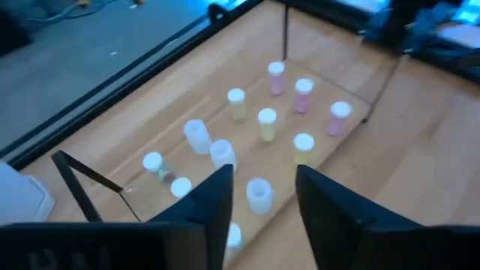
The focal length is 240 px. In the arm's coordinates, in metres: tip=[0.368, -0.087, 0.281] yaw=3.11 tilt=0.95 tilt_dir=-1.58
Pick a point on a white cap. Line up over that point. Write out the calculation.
White cap: at (304, 141)
Spot straight below the gripper: (257, 264)
Offset right in the picture ≈ 0.068 m
Offset up in the picture ≈ 0.135 m
Picture right, in the arm's axes = (cos(yaw), sin(yaw)) = (cos(3.11), sin(3.11)) = (-1.000, 0.032)
Picture up, in the arm's axes = (-sin(yaw), cos(yaw)) = (-0.032, -1.000)
Move = offset right × picture right + offset up × picture up = 0.068 × (-1.000, 0.032) + 0.135 × (-0.032, -1.000) = (-0.072, -0.133) m
Target = tip + move = (0.368, -0.087) + (-0.072, -0.133) = (0.296, -0.220) m
Length of the move = √((-0.072)² + (-0.133)²) = 0.151 m
Already lined up (within 0.02 m)? 0.151 ≥ 0.02, so no
